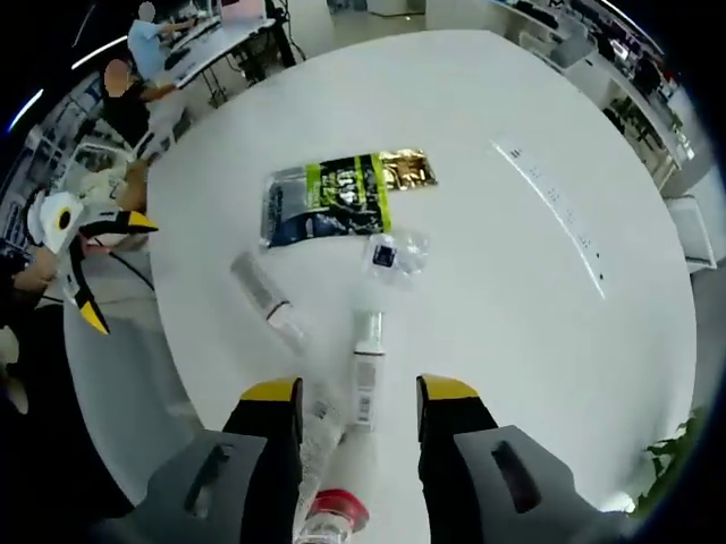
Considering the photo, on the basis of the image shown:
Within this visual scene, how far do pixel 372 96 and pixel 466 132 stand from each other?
0.17 metres

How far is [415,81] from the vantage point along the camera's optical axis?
0.34 m

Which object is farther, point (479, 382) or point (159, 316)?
point (159, 316)

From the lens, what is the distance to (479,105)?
30.6 centimetres

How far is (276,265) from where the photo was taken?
0.27 metres

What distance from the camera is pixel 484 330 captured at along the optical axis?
0.23 m

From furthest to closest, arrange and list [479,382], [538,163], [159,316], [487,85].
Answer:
[487,85] > [159,316] > [538,163] > [479,382]

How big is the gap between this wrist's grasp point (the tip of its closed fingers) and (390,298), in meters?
0.13

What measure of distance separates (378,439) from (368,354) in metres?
0.11

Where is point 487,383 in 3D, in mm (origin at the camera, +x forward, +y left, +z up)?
(214, -139, -119)

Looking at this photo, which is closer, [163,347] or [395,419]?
[395,419]

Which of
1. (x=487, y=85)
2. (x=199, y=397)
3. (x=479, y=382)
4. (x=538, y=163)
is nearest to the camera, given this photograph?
(x=479, y=382)

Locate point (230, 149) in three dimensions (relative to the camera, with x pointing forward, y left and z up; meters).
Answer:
(0.340, 0.226, 0.220)

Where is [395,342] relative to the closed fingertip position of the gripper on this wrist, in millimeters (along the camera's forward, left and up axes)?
(110, -26, -16)

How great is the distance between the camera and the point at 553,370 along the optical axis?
0.666 feet

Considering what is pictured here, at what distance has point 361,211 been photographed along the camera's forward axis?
274mm

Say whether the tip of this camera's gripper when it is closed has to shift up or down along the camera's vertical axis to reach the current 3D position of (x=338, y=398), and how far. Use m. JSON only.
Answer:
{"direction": "down", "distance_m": 0.077}

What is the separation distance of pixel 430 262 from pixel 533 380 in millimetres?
192

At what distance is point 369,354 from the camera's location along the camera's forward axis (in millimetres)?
211

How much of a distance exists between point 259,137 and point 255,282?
26.6 centimetres

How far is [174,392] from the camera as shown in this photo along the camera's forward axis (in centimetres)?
25.9

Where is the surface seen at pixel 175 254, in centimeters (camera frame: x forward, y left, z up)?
(30.1, 29.3, 3.1)

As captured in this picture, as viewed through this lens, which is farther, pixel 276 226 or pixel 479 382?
pixel 276 226

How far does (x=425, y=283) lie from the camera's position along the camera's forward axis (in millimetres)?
248

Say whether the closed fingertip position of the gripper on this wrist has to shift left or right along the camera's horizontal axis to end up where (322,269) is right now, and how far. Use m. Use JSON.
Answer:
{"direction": "left", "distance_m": 0.052}

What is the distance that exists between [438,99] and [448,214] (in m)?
0.24

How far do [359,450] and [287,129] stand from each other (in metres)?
0.46
